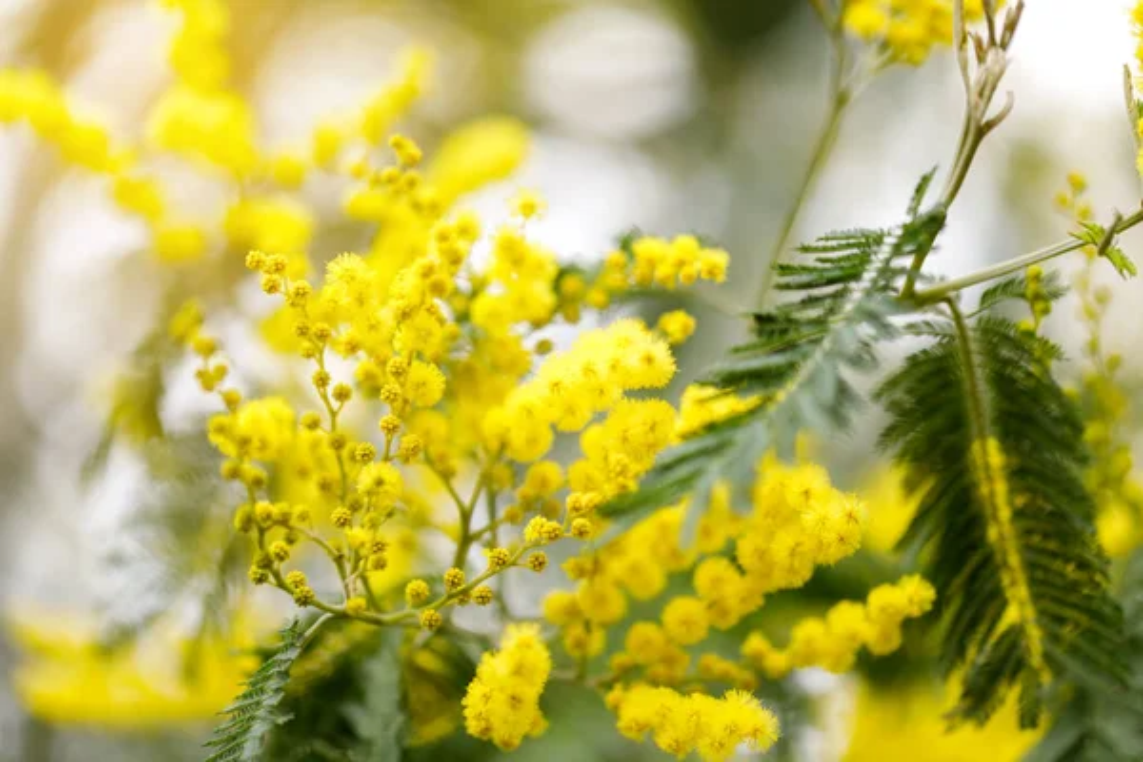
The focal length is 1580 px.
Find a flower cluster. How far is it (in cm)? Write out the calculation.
Location: (722, 597)
Edges: (566, 650), (917, 578)
Span in the image = sqrt((917 - 566)**2 + (650 - 578)**2) = 358 px
True span ~ 5.6 cm
Distance from the camera = focal length * true span / span in the image = 1580 * 5.6 / 358 = 24.7 cm
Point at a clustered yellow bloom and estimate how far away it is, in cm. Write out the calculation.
Location: (439, 421)
Edges: (359, 170), (541, 724)
Span in the image = sqrt((541 - 359)**2 + (724 - 170)**2) = 583 px
True span ~ 8.9 cm
Distance from the camera = focal length * true span / span in the image = 1580 * 8.9 / 583 = 24.1 cm
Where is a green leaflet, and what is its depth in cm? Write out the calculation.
Location: (1002, 515)
Edges: (957, 313), (1033, 724)
Span in the image = sqrt((1033 - 957)**2 + (724 - 313)**2) = 418 px
True span ~ 6.2 cm
Distance from the camera = focal length * true span / span in the image = 1580 * 6.2 / 418 = 23.4 cm
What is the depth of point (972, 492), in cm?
23.7
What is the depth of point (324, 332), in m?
0.235
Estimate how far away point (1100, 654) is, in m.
0.225
